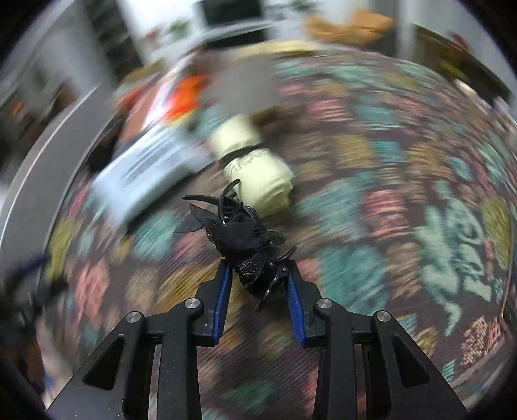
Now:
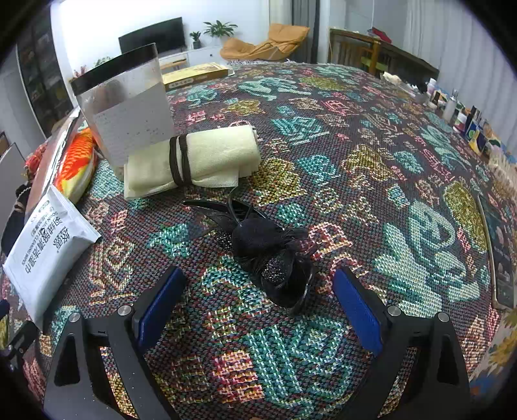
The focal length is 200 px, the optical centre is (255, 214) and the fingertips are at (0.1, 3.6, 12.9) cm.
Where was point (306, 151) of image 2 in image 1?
[379, 136]
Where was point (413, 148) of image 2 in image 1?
[467, 158]
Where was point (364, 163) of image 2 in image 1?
[421, 157]
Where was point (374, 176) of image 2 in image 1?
[425, 168]
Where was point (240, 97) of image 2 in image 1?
[329, 79]
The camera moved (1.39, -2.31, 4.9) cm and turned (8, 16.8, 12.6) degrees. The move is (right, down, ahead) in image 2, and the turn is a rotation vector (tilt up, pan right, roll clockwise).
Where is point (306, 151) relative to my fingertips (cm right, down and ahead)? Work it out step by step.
In image 1: (379, 136)
Lens distortion: too large to triangulate
Estimated depth ≈ 17.8 cm
Right of the camera ≈ 4.8 cm
Down from the camera ≈ -5.9 cm
From the fingertips = (right, down, depth) - fingertips = (4.8, -5.9, 17.8) - (0.1, 3.6, 12.9) = (4.7, -9.5, 4.9) cm
Between the fingers? no
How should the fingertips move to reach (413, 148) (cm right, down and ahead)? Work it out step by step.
In image 1: (467, 158)
Lens distortion: too large to triangulate
Estimated depth ≈ 19.3 cm
Right of the camera ≈ 20.8 cm
Down from the camera ≈ -8.7 cm
From the fingertips = (right, down, depth) - fingertips = (20.8, -8.7, 19.3) - (0.1, 3.6, 12.9) = (20.7, -12.3, 6.4) cm
Between the fingers? no
